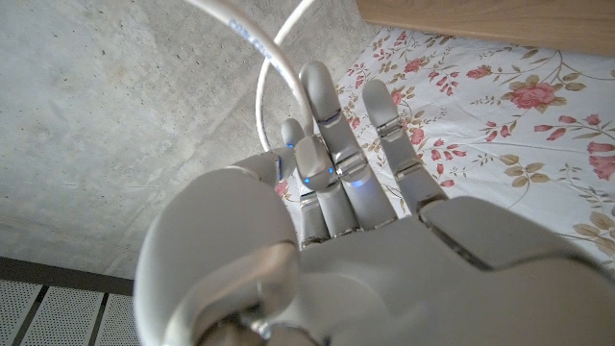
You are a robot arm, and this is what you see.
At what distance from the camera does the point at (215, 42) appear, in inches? 27.6 inches
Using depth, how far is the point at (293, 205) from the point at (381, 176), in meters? 0.276 meters
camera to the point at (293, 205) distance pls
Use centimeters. 66.8 centimeters
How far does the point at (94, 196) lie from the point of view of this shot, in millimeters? 812 millimeters
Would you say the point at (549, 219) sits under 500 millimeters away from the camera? yes
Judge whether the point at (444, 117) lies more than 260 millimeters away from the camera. yes
